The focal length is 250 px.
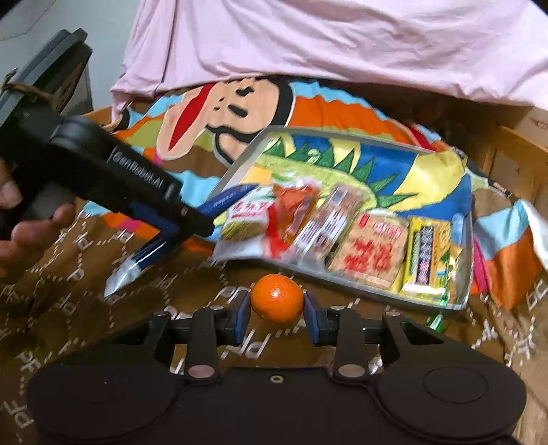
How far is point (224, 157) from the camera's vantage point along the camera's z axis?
0.43 metres

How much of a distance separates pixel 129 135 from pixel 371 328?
0.71 meters

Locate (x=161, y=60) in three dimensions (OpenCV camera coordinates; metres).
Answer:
(-0.387, -0.596, 0.649)

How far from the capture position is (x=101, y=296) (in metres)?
0.26

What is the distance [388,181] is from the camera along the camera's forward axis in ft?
1.18

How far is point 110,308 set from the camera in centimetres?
25.1

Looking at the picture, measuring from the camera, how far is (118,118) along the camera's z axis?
624 millimetres

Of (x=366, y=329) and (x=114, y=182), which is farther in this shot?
(x=114, y=182)

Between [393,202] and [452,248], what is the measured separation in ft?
0.36

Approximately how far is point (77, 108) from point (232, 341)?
68.27 inches

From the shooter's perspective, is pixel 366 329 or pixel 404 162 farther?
pixel 404 162

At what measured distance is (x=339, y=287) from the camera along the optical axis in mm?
258

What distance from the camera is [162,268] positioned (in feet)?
1.04

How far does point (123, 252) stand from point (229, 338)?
0.32 meters

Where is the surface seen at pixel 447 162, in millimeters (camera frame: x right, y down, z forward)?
(265, -114, 320)

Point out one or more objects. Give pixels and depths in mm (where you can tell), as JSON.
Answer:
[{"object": "colourful cartoon-print bedspread", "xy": [206, 113], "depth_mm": 504}, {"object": "clear shallow tray", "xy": [468, 240]}, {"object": "small orange mandarin", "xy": [276, 299], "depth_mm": 134}, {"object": "pink sheet", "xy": [325, 41], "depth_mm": 436}, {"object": "blue packet", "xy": [137, 264], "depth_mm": 189}]

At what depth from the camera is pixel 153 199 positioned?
13.3 centimetres

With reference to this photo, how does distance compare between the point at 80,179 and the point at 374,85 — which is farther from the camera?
the point at 374,85
